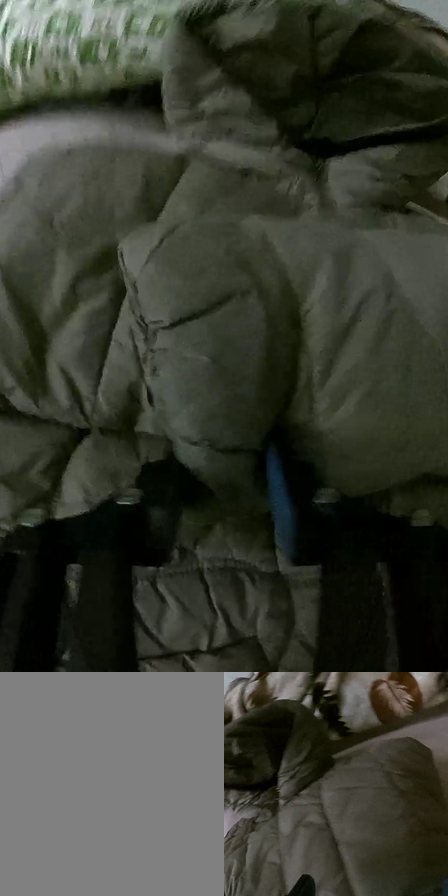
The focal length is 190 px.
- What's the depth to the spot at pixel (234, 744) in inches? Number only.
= 11.2
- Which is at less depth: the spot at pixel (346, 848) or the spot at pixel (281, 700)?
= spot at pixel (346, 848)
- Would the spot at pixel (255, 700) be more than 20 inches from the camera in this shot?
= No.
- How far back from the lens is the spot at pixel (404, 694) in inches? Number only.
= 13.5
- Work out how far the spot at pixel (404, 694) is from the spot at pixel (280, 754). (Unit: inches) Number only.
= 10.1
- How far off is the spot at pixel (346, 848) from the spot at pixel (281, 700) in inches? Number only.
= 9.7
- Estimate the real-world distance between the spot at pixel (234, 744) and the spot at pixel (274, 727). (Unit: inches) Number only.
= 2.8
